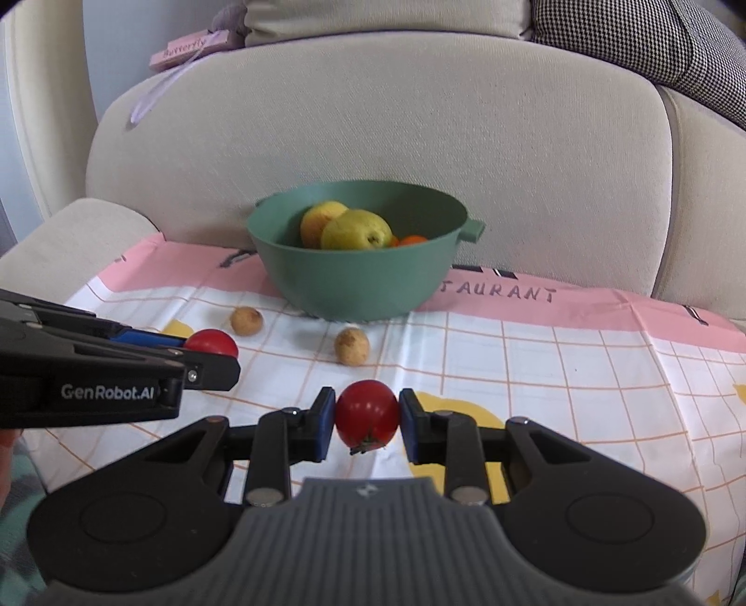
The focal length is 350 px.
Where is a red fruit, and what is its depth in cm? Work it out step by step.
Pixel: (366, 411)
Endpoints: (357, 382), (377, 448)
Span in the image = √((377 - 357)² + (448 - 382)²) = 69 px
Physical span ≈ 2.7 cm
Depth = focal length × physical span / span in the image = 350 × 2.7 / 69 = 13.7 cm
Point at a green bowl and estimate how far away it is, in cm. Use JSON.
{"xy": [332, 285], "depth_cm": 24.3}
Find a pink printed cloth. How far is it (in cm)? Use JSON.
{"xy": [641, 379], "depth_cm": 21.7}
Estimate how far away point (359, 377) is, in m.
0.243
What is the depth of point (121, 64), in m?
0.532
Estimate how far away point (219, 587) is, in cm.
3.3
